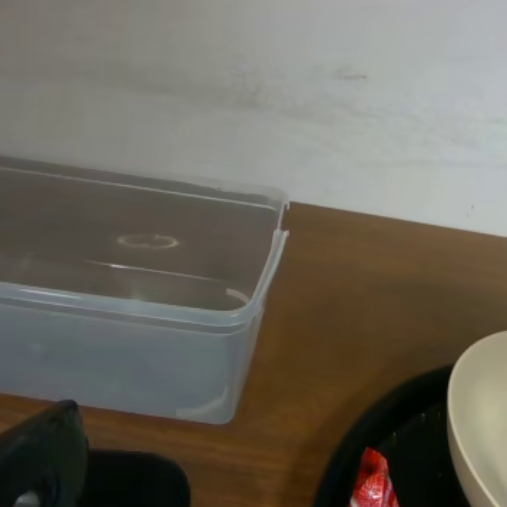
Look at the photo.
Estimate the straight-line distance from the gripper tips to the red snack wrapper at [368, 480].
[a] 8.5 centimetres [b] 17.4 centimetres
b

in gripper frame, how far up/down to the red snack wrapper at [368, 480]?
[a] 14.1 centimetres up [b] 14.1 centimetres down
b

